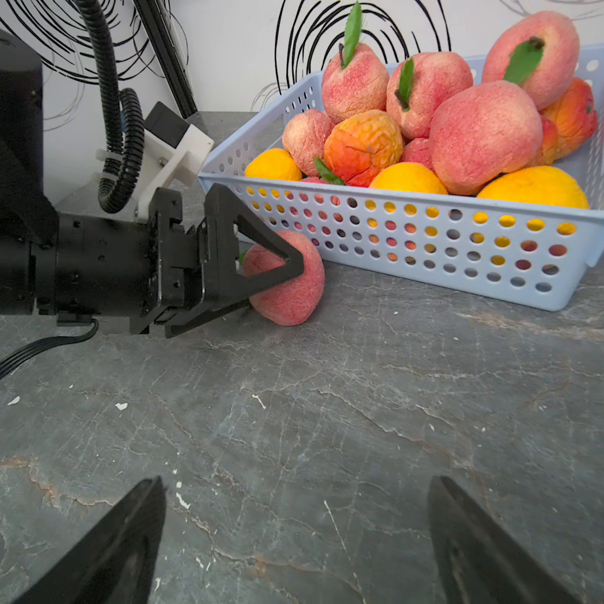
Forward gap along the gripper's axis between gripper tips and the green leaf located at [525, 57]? 24.4 centimetres
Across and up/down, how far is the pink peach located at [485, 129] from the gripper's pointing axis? 12.6 centimetres right / 8.2 centimetres up
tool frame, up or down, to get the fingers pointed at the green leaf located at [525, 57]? up
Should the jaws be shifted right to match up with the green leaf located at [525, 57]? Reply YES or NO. YES
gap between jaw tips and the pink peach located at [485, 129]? 24.2 centimetres
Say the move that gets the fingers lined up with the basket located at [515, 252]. 13.9 centimetres right / 1.7 centimetres up
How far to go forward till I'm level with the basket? 14.4 centimetres
